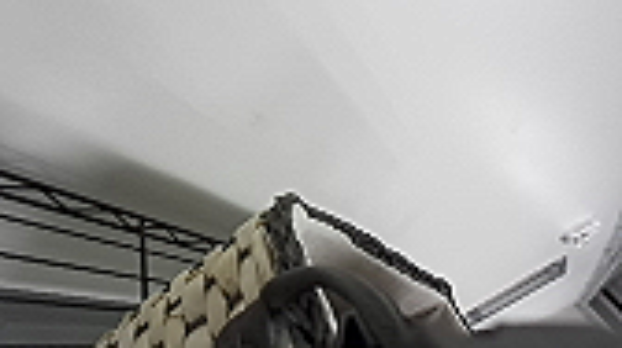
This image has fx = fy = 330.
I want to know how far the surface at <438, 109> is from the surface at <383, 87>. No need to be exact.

5 inches

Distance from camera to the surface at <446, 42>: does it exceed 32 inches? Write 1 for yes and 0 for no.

0

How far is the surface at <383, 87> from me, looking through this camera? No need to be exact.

16 inches

